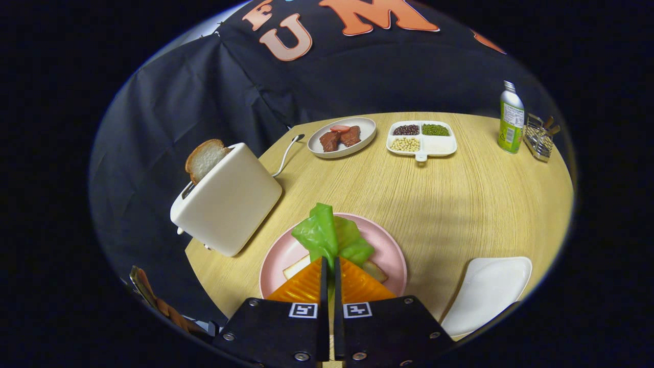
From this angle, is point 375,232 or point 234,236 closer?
point 375,232

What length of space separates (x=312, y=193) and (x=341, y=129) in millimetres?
243

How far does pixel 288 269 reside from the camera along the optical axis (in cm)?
19.7

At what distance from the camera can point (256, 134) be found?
3.073 feet

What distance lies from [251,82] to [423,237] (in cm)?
120.4

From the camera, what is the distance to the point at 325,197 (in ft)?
1.082

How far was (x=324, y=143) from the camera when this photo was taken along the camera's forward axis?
455mm

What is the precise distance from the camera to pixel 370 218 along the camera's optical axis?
25.5cm

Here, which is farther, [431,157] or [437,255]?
[431,157]

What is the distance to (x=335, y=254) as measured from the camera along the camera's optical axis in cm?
13.7

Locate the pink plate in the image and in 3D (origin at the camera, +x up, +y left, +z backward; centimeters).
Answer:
[393, 250], at (-8.1, -7.2, -17.7)

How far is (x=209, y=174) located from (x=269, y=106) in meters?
0.919

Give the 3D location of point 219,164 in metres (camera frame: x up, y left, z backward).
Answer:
(0.052, 0.196, -0.242)

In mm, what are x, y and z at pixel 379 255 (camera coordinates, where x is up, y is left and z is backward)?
(-93, -59, -189)

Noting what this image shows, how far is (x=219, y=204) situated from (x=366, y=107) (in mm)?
694

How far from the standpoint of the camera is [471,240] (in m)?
0.156

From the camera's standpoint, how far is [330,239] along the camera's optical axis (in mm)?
142

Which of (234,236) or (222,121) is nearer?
(234,236)
